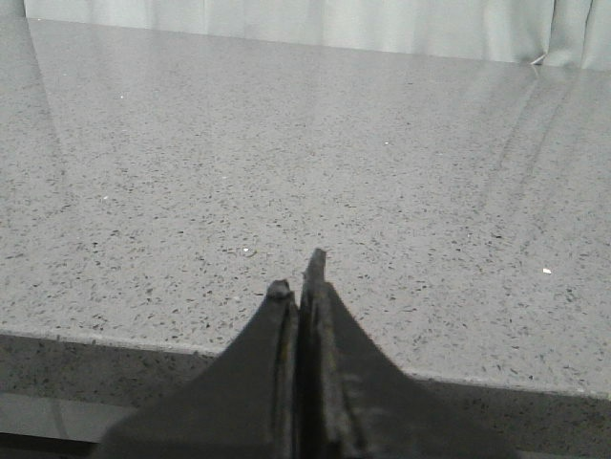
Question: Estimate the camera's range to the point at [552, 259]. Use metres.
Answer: Roughly 0.261 m.

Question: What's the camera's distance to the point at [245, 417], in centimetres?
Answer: Roughly 6.2 cm.

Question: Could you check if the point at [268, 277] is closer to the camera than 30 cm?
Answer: Yes.

